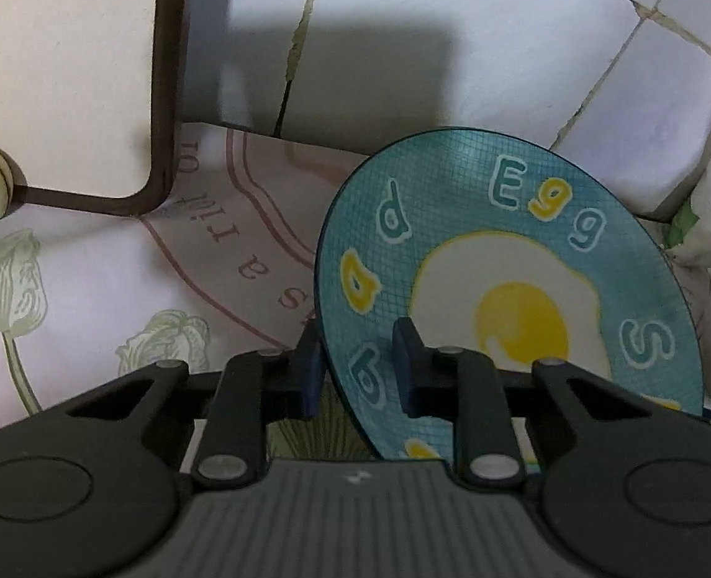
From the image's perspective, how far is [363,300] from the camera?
6.42 inches

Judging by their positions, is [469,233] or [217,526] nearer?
[217,526]

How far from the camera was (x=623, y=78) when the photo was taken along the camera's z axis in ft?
0.62

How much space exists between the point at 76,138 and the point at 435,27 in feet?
0.49

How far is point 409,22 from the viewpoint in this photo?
16.8 cm

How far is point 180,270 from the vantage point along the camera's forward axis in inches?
6.40

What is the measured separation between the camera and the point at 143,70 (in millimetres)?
124

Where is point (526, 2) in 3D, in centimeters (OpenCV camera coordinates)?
(7.2, -11.6, 15.7)

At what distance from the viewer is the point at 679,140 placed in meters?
0.23

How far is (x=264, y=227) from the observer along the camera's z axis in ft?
0.60

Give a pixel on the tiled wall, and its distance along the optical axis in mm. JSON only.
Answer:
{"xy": [475, 4], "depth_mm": 160}

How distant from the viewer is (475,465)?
65 millimetres

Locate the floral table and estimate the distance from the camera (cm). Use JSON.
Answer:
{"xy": [40, 289], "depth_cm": 14.0}

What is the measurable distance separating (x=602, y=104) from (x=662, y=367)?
0.448 feet

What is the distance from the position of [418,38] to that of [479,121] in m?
0.06

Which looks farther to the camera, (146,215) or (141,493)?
(146,215)

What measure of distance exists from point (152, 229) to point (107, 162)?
0.102 ft

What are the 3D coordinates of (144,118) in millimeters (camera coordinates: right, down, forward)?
(-71, -55, 137)

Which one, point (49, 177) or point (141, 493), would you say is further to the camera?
point (49, 177)
